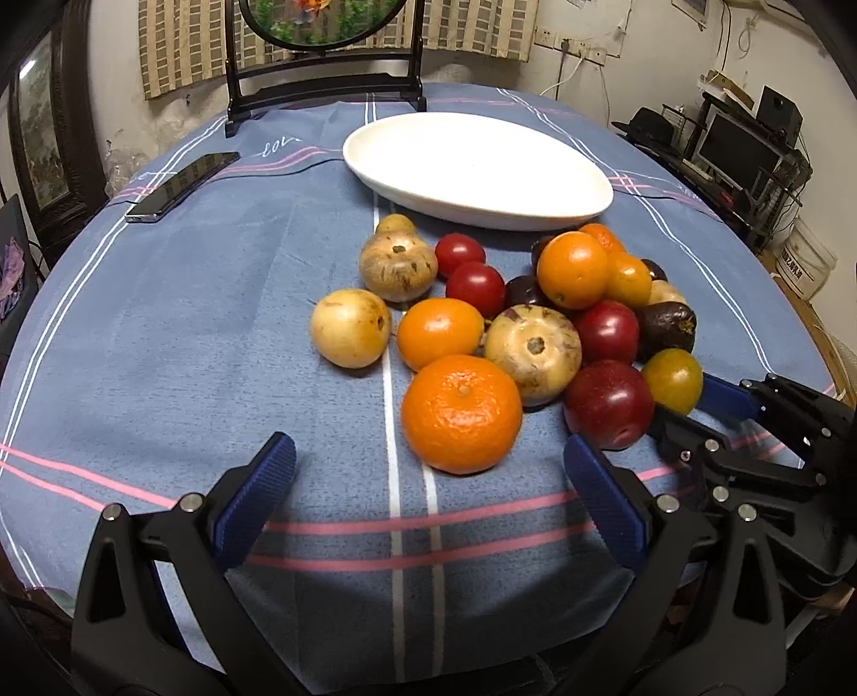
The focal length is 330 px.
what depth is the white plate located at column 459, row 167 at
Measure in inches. 11.6 inches
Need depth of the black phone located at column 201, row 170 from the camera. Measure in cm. 28.7 centimeters
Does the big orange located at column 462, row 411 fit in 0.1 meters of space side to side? yep
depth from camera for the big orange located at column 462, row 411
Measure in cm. 10.6 centimeters
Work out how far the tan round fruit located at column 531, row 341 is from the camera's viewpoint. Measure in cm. 13.5 centimeters
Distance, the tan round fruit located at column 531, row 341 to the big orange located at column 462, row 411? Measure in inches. 1.9 inches
